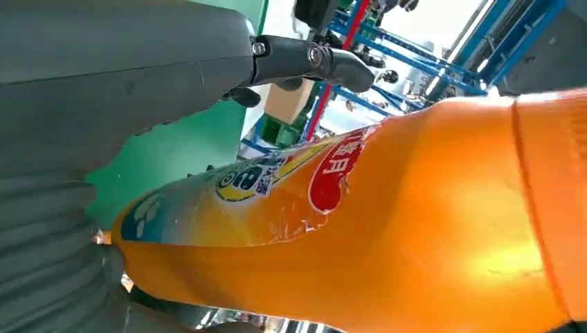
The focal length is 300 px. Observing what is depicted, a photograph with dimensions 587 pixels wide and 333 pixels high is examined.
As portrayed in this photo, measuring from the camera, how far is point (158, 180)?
61.7cm

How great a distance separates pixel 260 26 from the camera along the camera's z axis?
2.555 ft

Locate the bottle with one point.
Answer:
(387,229)
